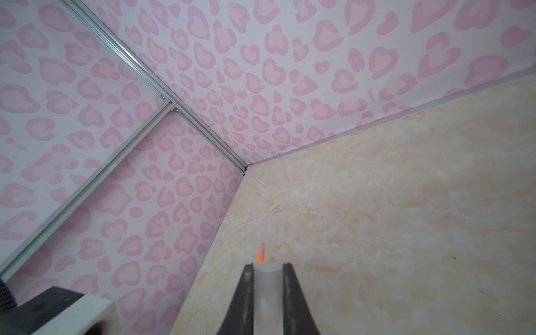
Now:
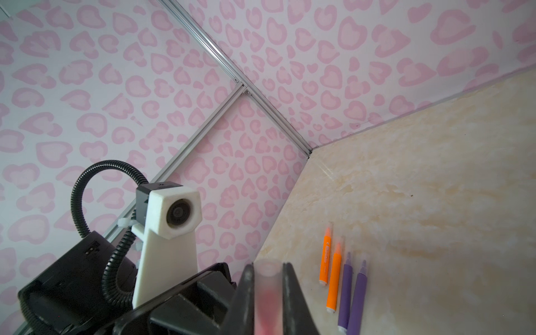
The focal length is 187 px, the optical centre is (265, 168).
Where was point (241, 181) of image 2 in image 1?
[172, 206]
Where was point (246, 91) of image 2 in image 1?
[175, 109]
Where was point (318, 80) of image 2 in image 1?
[248, 106]
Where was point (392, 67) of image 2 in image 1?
[306, 104]
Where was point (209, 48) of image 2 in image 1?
[127, 59]
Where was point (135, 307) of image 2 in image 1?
out of view
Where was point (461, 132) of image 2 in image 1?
[353, 164]
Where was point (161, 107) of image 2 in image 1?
[58, 127]
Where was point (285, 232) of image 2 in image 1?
[221, 256]
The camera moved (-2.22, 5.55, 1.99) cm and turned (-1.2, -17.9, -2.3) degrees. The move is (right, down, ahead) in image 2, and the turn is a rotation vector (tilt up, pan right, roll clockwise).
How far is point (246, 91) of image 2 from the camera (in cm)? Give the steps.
In image 1: (175, 109)
Lens distortion: small, but non-square pixels can throw off triangulation
Depth: about 78.4 cm
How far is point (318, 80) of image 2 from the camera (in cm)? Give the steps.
In image 1: (248, 106)
Lens distortion: small, but non-square pixels can throw off triangulation
Depth: about 61.1 cm
